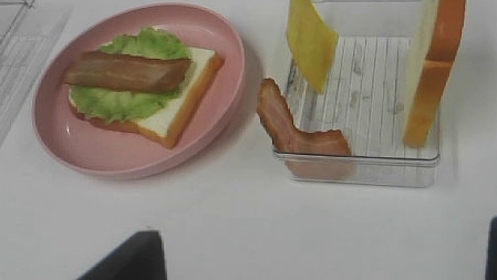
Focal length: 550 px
Prompt: Which sideways nudge to the bacon strip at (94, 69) is the risky one with the yellow cheese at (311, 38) nearby, left or right from the camera's view?
(A) left
(B) right
Response: (B)

Prompt: To crop this photo so the yellow cheese stays in but the bacon strip is cut off, which side should I trim from, left or right?
(A) left
(B) right
Response: (A)

Prompt: Suppose the right side of the image were blacked out. Would the pink plate at (92, 149) be hidden?
(A) yes
(B) no
Response: (B)

